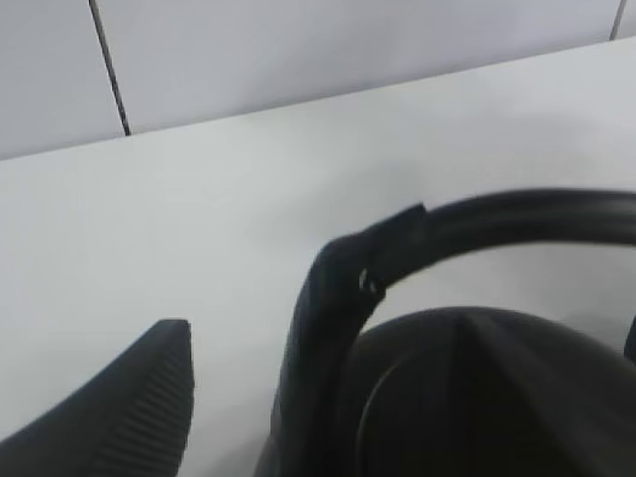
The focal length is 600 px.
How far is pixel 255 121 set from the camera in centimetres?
41.4

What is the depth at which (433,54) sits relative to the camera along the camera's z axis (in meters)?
0.46

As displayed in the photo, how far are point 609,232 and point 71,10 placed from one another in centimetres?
33.4

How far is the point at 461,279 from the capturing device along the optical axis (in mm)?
296

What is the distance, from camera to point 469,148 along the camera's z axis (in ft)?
1.25

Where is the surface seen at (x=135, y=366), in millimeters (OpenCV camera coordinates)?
(-29, 20, 96)

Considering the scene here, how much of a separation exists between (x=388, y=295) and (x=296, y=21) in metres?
0.21

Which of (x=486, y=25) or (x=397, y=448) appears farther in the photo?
(x=486, y=25)

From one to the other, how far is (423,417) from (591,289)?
0.17m

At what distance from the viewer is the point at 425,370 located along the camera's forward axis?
0.16 meters

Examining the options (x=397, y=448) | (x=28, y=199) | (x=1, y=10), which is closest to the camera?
(x=397, y=448)

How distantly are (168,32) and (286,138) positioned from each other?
0.10 meters

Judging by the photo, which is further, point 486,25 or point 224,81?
point 486,25

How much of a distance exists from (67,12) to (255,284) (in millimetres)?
192

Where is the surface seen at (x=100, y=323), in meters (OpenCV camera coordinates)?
(-0.102, 0.040, 0.286)

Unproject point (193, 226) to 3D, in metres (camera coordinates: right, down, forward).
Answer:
(-0.070, -0.007, 0.335)

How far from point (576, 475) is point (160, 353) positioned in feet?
0.21

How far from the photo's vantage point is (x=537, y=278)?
29.4 cm

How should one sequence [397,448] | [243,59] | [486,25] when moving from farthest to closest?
[486,25] > [243,59] > [397,448]

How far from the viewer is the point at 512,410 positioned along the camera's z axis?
9.2 cm

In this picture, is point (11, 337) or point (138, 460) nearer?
point (138, 460)

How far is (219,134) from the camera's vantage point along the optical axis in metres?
0.40

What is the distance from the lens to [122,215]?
0.34 meters
